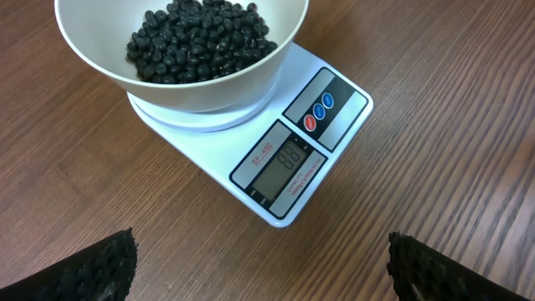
1. Right or left: which way to slide the gripper toward the bowl at (97, 22)? Reply in plain English.
Left, judging by the image.
2. From the fingertips, how far forward (along the gripper axis) is the bowl at (97, 22)? I need it in centimeters. Reply in plain English.
16 cm or so.
3. In the image seen by the wrist camera, must the arm shift upward or downward to aim at the bowl at (97, 22)? Reply in plain English.
I'd say up.
4. How far past the fingertips, in the pointing direction, is the white scale at (266, 145)? I need it in centimeters. Reply in plain English.
14 cm.
5. aligned with the white scale at (266, 145) within 1 cm? Yes or no?
no
